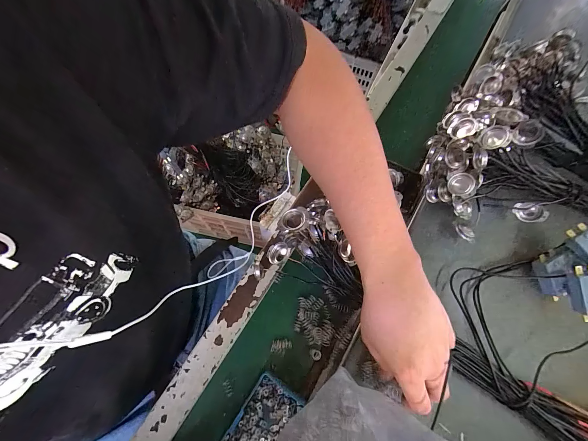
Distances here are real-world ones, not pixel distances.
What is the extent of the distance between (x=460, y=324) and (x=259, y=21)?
393 mm

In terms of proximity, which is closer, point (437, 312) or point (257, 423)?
point (437, 312)

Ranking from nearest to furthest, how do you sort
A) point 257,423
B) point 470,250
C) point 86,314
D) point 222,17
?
1. point 222,17
2. point 86,314
3. point 257,423
4. point 470,250

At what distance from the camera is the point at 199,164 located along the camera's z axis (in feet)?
2.779

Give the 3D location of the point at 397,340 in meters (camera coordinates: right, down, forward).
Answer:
(0.090, 0.105, 0.230)

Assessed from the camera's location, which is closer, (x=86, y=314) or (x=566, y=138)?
(x=86, y=314)

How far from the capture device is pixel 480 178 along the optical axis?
1.108 ft

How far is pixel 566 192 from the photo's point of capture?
1.242 ft

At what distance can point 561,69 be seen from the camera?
0.454m

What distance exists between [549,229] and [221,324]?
1.635ft

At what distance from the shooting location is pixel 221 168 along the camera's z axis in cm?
84.6

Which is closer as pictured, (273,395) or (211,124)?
(211,124)

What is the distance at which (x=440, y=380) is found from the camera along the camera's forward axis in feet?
0.783

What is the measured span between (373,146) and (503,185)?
0.256 meters

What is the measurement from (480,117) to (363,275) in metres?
0.277

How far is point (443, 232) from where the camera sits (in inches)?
14.99

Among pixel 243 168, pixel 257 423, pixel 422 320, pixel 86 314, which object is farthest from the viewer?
pixel 243 168

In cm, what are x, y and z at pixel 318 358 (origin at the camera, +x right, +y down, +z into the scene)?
(3.1, 17.3, 33.1)

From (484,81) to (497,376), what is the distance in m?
0.404

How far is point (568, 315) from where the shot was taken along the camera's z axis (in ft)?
1.115

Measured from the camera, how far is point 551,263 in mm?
336

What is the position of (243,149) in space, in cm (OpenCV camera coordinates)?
(-14.7, -20.7, 77.0)

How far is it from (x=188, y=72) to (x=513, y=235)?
0.459m
